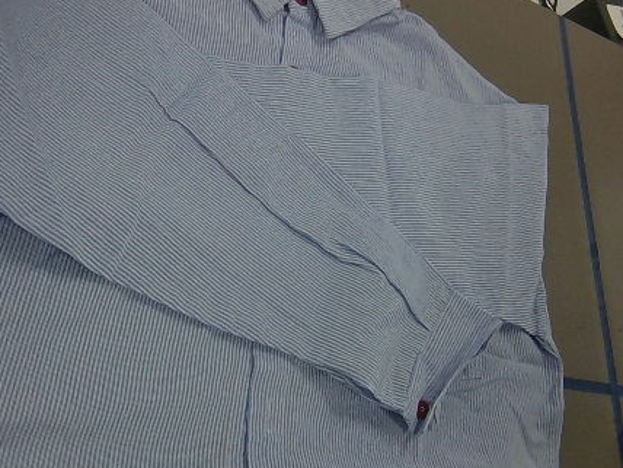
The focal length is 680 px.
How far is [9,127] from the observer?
0.374m

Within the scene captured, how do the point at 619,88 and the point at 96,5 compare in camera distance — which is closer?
the point at 96,5

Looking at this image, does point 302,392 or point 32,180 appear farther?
point 302,392

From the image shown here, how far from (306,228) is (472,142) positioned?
206 millimetres

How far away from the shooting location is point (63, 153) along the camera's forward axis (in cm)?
38.9

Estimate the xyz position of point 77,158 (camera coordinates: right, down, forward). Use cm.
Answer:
(-13.8, -4.5, 39.5)

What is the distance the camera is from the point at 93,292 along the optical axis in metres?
0.377

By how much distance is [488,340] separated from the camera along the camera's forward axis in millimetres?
543

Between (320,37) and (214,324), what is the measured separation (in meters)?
0.259

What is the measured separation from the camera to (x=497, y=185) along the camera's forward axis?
1.972 ft

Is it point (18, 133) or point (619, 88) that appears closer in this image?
point (18, 133)

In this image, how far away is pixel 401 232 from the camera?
1.720 ft

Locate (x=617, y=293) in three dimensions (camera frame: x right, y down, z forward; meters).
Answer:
(0.286, 0.057, 0.660)

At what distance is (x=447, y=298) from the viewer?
52.6cm

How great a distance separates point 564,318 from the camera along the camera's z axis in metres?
0.605

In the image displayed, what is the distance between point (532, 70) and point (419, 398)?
382 mm

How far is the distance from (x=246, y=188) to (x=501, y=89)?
316 mm

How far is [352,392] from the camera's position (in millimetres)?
456

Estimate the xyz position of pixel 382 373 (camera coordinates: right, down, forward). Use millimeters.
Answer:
(48, 95, 461)

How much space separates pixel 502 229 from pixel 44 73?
0.380m

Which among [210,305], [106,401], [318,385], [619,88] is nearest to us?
[106,401]

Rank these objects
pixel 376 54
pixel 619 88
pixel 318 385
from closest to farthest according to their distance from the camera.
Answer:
pixel 318 385 → pixel 376 54 → pixel 619 88

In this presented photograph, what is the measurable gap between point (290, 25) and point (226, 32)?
60mm
